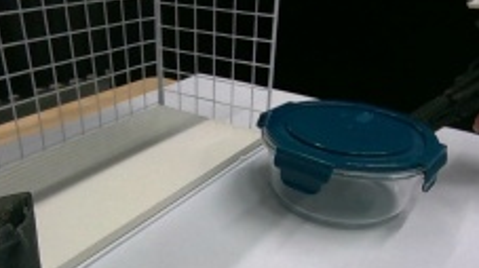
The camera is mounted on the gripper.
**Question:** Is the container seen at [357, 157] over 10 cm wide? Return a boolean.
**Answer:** true

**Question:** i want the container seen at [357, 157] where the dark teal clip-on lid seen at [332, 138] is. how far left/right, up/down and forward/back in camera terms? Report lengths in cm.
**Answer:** left by 1.4 cm / up by 1.8 cm / forward by 2.4 cm

